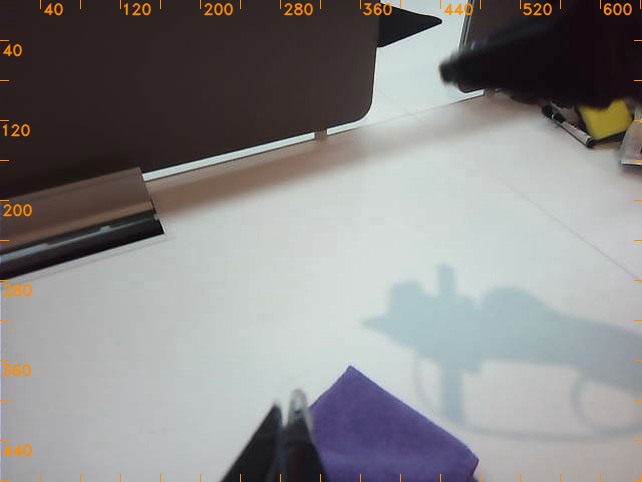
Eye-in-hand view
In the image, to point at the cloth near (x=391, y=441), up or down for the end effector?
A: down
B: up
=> A
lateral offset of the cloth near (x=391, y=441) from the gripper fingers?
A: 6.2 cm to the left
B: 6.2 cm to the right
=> B
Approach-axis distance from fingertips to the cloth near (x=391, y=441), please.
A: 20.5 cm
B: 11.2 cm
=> A
